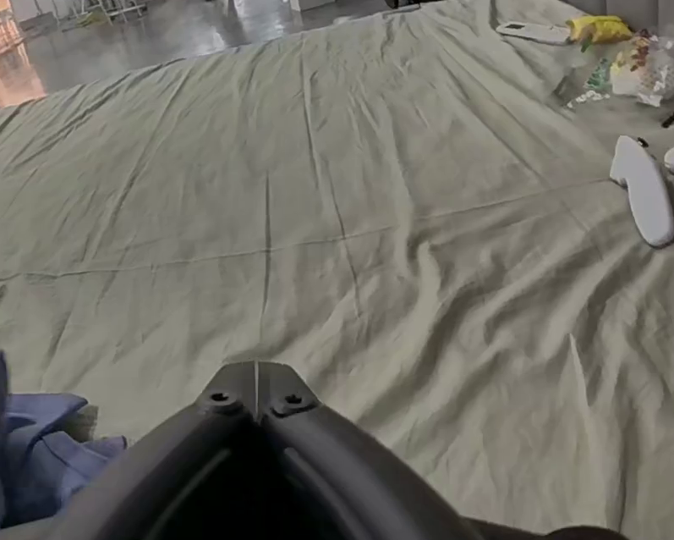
**how much further is the spot at pixel (41,151) than the spot at pixel (655,76) from the cam
A rough figure will do. Say it as you would aloud.**
Ten inches

**20 inches: is the spot at pixel (621,32) farther than that from the camera? Answer yes or no.**
Yes

**How far is the spot at pixel (379,85) from me, looking through this camera? A rough figure will do. Say it as you would aloud.**
Twenty-eight inches

**Given the spot at pixel (132,424) and the spot at pixel (506,8), return the one closer to the camera.**
The spot at pixel (132,424)

**how far away is the spot at pixel (379,85) from the spot at pixel (41,151)
A rough figure will do. Say it as you would aloud.**
Twenty-five inches

